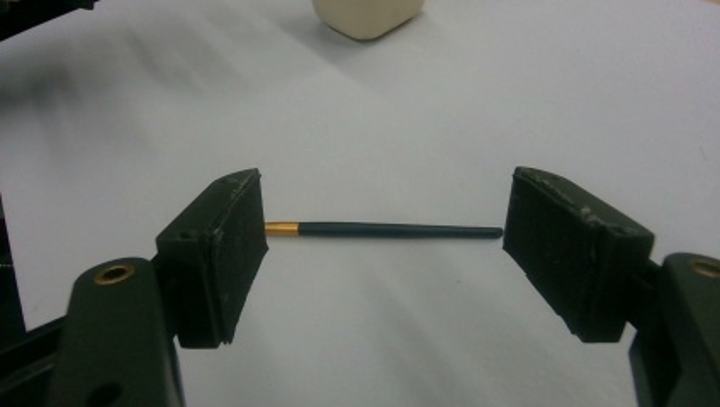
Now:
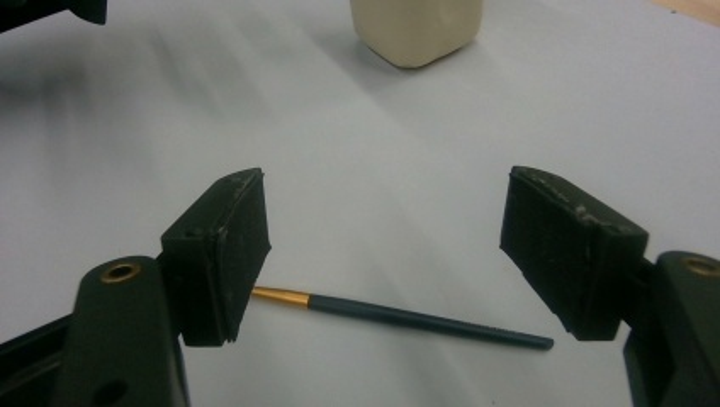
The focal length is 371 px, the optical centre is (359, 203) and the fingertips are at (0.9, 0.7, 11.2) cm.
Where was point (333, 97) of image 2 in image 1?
[302, 71]
